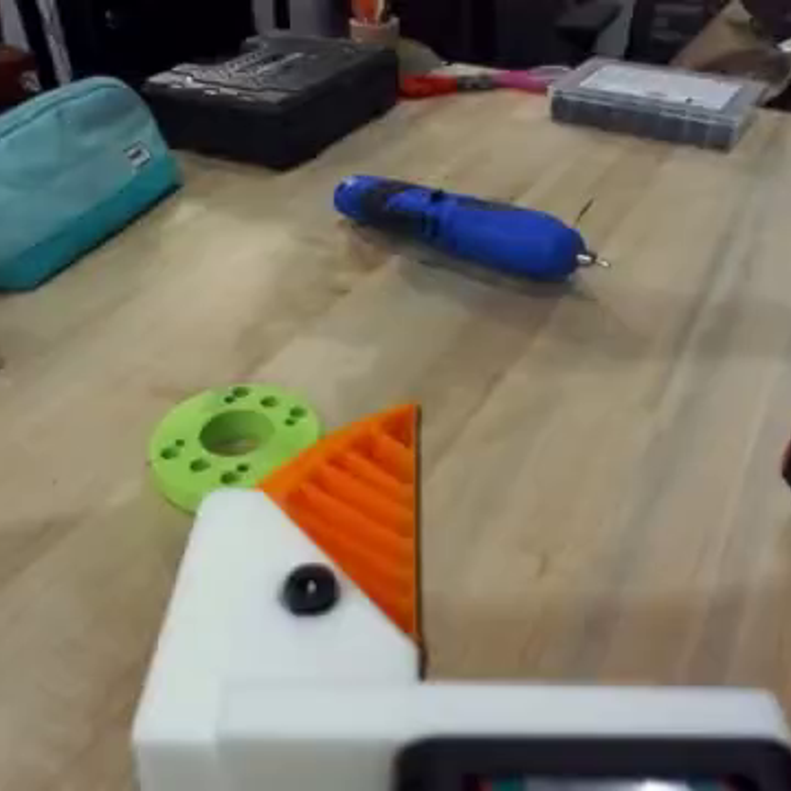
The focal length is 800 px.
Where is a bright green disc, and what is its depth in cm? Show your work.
Pixel: (238, 429)
Edges: (155, 475), (302, 401)
Size in the image = √((302 - 155)² + (475 - 401)²) = 165 px
True size ≈ 8.5 cm
Depth = focal length × true size / size in the image = 800 × 8.5 / 165 = 41.2 cm
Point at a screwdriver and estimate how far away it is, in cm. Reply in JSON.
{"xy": [517, 240], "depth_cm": 55.5}
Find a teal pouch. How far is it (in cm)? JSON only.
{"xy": [49, 179], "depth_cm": 58.3}
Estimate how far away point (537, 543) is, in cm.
38.2
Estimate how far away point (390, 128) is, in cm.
82.8
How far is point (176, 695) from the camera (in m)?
0.124
